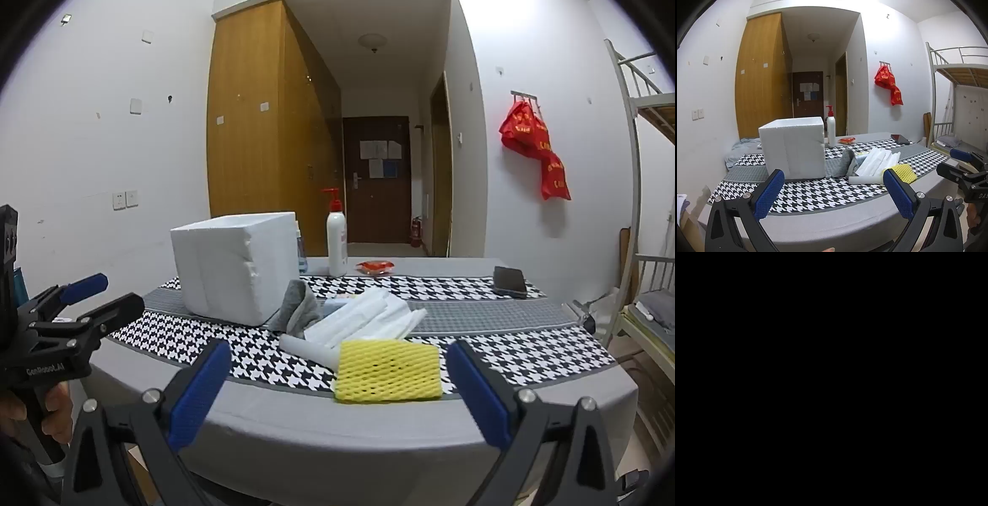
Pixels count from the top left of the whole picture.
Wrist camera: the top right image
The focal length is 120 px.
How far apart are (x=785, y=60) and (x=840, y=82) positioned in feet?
4.828

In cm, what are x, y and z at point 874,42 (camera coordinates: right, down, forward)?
(62.6, -139.7, 131.6)

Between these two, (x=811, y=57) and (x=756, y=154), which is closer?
(x=756, y=154)

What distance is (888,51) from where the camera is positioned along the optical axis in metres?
1.398

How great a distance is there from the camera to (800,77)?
11.808 feet

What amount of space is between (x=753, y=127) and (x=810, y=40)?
2464 mm

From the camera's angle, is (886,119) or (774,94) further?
(886,119)

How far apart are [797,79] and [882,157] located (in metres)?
4.019

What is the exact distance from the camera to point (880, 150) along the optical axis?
37.9cm

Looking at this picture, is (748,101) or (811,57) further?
(811,57)

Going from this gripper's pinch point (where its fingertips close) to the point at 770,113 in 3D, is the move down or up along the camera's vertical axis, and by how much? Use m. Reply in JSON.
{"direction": "up", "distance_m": 0.319}

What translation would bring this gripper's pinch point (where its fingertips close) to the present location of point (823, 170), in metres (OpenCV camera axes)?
(-0.027, 0.068, 0.202)

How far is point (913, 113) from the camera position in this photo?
5.854ft

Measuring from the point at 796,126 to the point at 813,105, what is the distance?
12.574 feet

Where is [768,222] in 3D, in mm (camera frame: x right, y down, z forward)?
(-133, 180, 170)

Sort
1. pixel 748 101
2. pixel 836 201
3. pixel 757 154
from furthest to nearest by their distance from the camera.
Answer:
pixel 748 101 → pixel 757 154 → pixel 836 201

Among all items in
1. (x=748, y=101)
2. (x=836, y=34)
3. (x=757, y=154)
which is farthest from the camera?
(x=836, y=34)

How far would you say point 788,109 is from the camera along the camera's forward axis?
8.962 ft

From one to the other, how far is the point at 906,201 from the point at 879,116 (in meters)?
1.708

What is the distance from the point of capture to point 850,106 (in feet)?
7.170

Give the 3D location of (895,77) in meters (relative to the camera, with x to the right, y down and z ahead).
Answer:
(0.972, -0.911, 1.526)

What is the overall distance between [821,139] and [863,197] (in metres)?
0.182

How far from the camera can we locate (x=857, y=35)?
1433 millimetres

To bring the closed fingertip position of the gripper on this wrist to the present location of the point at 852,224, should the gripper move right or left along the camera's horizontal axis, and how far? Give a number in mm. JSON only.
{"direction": "right", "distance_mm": 38}

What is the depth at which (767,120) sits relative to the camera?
4.564ft

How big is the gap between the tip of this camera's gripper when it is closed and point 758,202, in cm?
8.8

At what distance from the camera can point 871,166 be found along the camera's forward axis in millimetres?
336
